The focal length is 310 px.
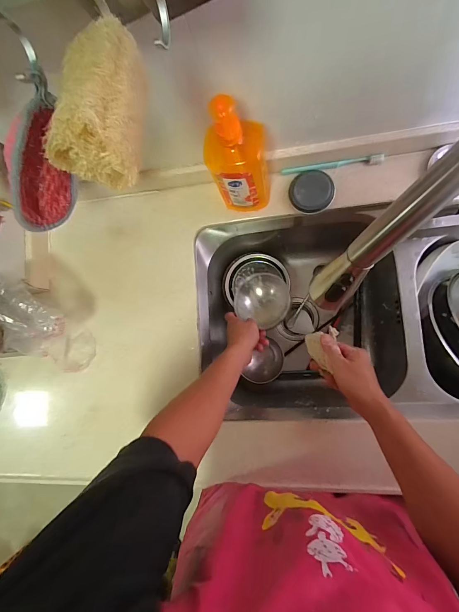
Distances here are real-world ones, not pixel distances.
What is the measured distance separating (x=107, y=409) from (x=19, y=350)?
207 mm

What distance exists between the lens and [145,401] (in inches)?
24.67

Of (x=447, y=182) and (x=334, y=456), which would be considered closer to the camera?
(x=447, y=182)

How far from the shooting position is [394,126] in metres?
0.525

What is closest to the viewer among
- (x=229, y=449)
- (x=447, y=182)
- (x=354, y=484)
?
(x=447, y=182)

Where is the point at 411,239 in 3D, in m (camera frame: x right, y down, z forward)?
(0.352, -0.129, 0.592)

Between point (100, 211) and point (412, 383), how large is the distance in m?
0.718

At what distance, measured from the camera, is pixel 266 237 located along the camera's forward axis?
0.724m

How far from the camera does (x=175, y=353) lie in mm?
620

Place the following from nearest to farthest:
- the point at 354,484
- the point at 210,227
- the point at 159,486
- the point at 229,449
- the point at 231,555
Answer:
the point at 231,555
the point at 159,486
the point at 354,484
the point at 229,449
the point at 210,227

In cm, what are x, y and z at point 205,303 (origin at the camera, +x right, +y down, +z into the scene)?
(-5.0, -0.6, 64.1)

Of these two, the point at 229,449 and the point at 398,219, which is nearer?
the point at 398,219

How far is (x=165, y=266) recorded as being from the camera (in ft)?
2.081

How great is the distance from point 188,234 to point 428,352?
0.514 metres

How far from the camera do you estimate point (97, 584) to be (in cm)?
22.1

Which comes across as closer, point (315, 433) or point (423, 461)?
point (423, 461)

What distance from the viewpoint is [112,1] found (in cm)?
27.6

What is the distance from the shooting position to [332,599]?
0.661ft

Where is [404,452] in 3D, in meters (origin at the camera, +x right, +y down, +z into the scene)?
(0.226, 0.190, 0.396)

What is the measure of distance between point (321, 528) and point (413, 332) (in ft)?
1.367

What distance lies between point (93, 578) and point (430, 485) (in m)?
0.371

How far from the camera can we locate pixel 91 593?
0.214m

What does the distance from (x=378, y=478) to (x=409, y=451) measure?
0.460ft
